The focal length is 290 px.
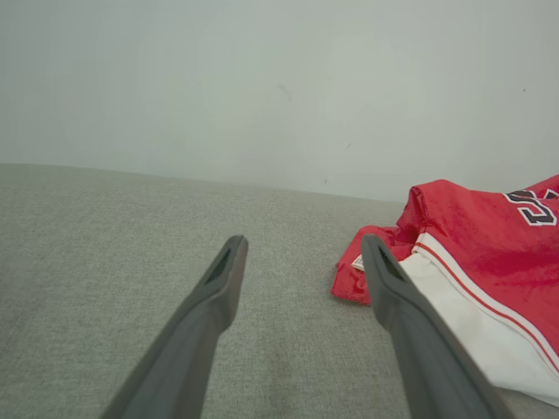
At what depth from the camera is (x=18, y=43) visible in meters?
0.428

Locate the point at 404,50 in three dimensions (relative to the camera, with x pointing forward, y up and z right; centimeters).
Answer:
(51.6, 30.2, 23.8)

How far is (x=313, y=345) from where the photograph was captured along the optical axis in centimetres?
17.1

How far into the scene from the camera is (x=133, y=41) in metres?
0.452

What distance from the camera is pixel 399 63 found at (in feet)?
1.734

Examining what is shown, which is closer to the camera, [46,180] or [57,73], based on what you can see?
[46,180]

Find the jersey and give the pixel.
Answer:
(505,274)

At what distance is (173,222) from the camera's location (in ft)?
0.838

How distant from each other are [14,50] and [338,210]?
54.8cm

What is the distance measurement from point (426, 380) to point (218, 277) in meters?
0.058

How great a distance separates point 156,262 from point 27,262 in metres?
0.080

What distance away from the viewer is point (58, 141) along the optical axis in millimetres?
513

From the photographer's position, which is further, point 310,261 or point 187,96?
point 187,96

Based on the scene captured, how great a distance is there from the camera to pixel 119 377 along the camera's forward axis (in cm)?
14.0

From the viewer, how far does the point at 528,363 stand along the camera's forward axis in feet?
0.553

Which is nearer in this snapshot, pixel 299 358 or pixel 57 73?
pixel 299 358

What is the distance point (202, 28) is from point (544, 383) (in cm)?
57.5

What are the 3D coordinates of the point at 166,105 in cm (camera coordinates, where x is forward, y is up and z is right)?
(51.0, 18.4, -19.9)
